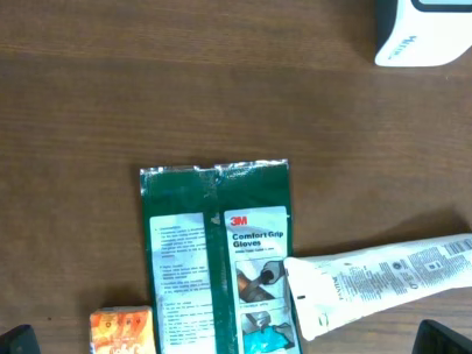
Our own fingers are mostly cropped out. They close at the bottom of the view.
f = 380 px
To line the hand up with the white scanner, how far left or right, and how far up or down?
right: 17.9 centimeters / up: 7.0 centimeters
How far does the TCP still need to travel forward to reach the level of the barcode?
around 23.3 centimeters
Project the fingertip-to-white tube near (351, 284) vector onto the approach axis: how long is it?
around 21.4 centimeters
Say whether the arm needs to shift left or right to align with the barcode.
right
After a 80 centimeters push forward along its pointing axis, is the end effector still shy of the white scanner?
no
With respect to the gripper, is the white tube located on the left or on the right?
right
